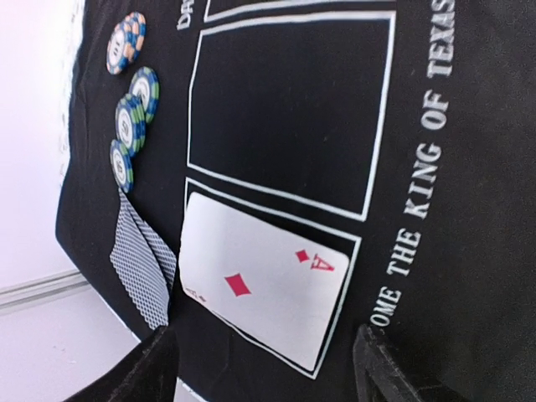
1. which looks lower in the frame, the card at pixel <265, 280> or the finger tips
In the frame, the finger tips appear lower than the card at pixel <265, 280>.
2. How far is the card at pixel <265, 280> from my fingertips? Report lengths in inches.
My estimate: 1.2 inches.
